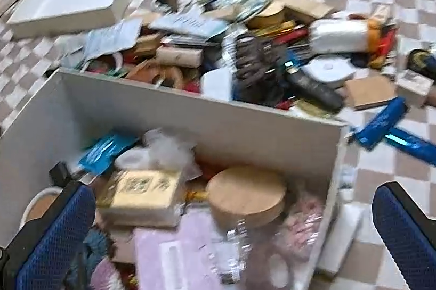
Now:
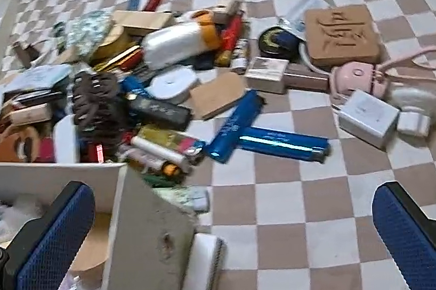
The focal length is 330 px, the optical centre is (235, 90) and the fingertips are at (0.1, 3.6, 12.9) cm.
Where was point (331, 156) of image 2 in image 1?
out of view
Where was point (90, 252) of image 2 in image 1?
[247, 199]
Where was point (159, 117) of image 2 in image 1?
[315, 96]
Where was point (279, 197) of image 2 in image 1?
[410, 190]
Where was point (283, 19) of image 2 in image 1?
[431, 46]
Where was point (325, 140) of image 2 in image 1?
out of view
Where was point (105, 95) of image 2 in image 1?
[276, 61]
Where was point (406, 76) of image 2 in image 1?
out of view
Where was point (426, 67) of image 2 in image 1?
out of view
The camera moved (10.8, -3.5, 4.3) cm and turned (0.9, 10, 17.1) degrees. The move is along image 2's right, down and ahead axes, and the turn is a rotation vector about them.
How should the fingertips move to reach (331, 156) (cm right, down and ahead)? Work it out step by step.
Same point in image 1: out of view, so can't triangulate
Depth ≈ 27.9 cm
Right of the camera ≈ 8.5 cm
Down from the camera ≈ 5.8 cm
Offset = (right, down, depth) − fingertips = (8.5, 5.8, 27.9) − (0.1, 3.6, 12.9) = (8.4, 2.2, 15.0) cm
Would the fingertips close on that exact spot? no
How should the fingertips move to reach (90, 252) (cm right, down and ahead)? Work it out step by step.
Same point in image 1: (247, 199)
Lens distortion: too large to triangulate
Depth ≈ 22.0 cm
Right of the camera ≈ -11.5 cm
Down from the camera ≈ 12.8 cm
Offset = (right, down, depth) − fingertips = (-11.5, 12.8, 22.0) − (0.1, 3.6, 12.9) = (-11.6, 9.2, 9.1) cm
Would the fingertips close on that exact spot? no
